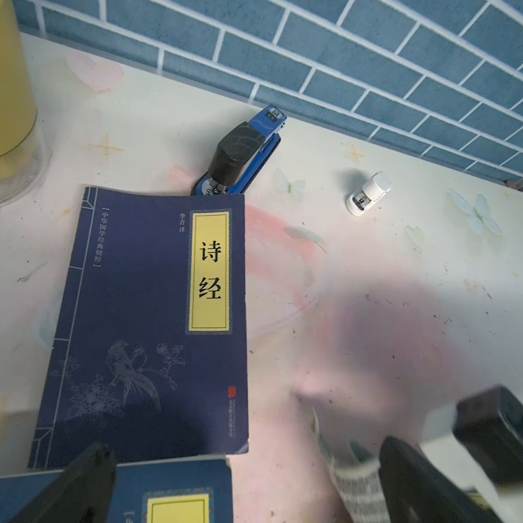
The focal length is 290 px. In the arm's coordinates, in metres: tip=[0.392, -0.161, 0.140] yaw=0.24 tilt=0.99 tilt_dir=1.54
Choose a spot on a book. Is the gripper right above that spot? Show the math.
Book: pixel (147, 382)
Spot straight below the gripper: (178, 441)
Gap right in the image ≈ -0.024 m
Gap up in the image ≈ 0.034 m
Image right, in the arm's axes = (cos(yaw), sin(yaw)) = (cos(0.24), sin(0.24)) = (0.971, 0.238)
Image up, in the arm's axes = (-sin(yaw), cos(yaw)) = (-0.238, 0.971)
Move = gap right × image right + gap up × image up = -0.024 × (0.971, 0.238) + 0.034 × (-0.238, 0.971) = (-0.031, 0.027) m
Goal = tip + move = (0.392, -0.161) + (-0.031, 0.027) = (0.361, -0.134) m
Distance to move = √((-0.031)² + 0.027²) = 0.041 m
Lined up (within 0.02 m)? 0.041 ≥ 0.02, so no
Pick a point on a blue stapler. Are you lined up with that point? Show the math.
Blue stapler: pixel (245, 147)
Spot straight below the gripper: (178, 441)
Gap right in the image ≈ 0.025 m
Gap up in the image ≈ 0.207 m
Image right, in the arm's axes = (cos(yaw), sin(yaw)) = (cos(0.24), sin(0.24)) = (0.971, 0.238)
Image up, in the arm's axes = (-sin(yaw), cos(yaw)) = (-0.238, 0.971)
Move = gap right × image right + gap up × image up = 0.025 × (0.971, 0.238) + 0.207 × (-0.238, 0.971) = (-0.025, 0.207) m
Goal = tip + move = (0.392, -0.161) + (-0.025, 0.207) = (0.367, 0.046) m
Distance to move = √((-0.025)² + 0.207²) = 0.209 m
Lined up (within 0.02 m)? 0.209 ≥ 0.02, so no
